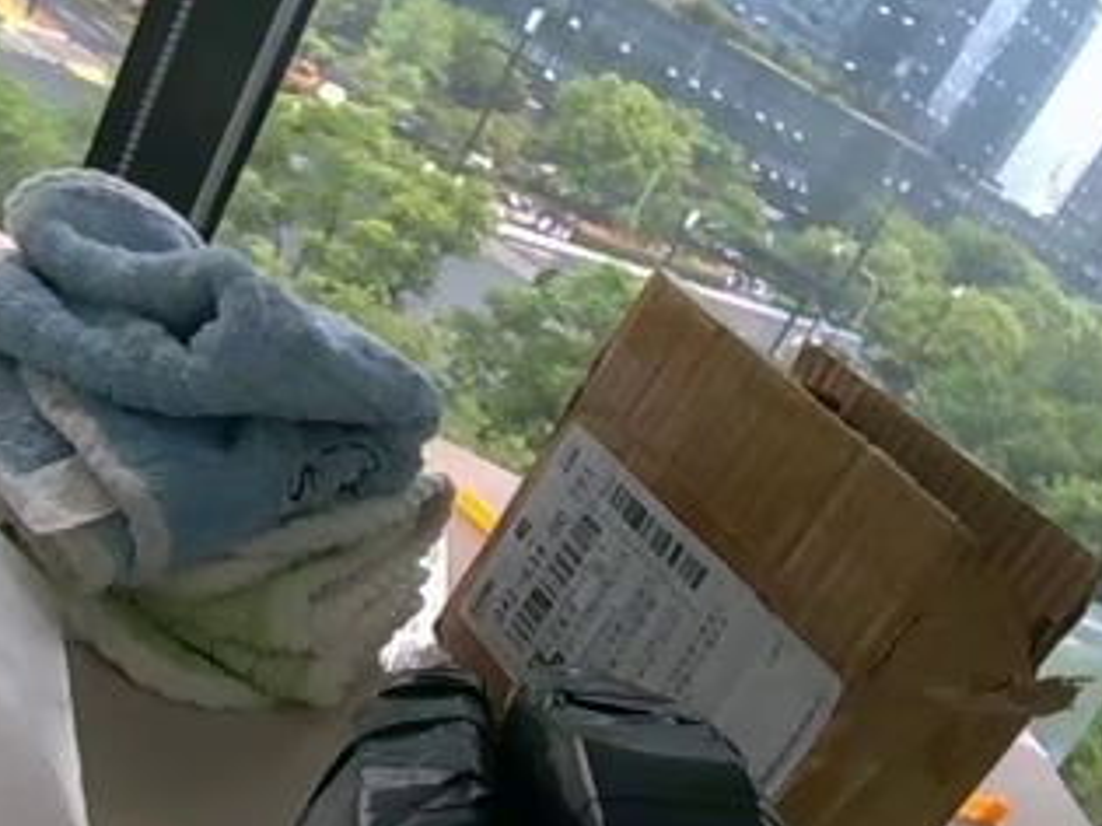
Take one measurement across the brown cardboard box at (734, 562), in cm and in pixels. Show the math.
Real size ≈ 15.6 cm
Edge pixels: (547, 448), (1016, 734)
Apparent size = sqrt((1016 - 547)^2 + (734 - 448)^2) = 549 px
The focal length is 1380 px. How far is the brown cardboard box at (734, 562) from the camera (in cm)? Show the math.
Depth = focal length * real size / apparent size = 1380 * 15.6 / 549 = 39.2 cm
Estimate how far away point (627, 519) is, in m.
0.397
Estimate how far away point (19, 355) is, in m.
0.365
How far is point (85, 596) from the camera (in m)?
0.344
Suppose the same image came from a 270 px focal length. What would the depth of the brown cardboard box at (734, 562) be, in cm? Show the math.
Depth = focal length * real size / apparent size = 270 * 15.6 / 549 = 7.7 cm
